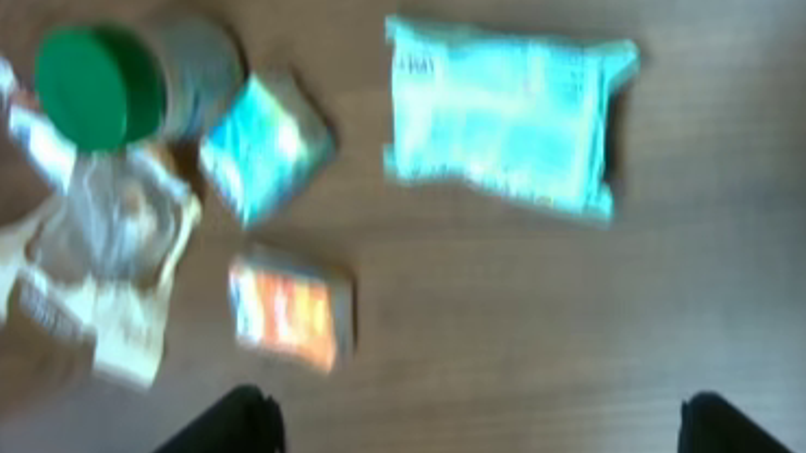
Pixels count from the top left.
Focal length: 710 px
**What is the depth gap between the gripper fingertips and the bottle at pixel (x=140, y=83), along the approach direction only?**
Roughly 256 mm.

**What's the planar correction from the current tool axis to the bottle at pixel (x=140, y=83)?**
Left by 174 mm / down by 34 mm.

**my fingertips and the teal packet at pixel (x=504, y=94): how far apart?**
Roughly 236 mm.

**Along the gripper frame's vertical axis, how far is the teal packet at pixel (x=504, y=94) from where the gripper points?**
Down by 32 mm.

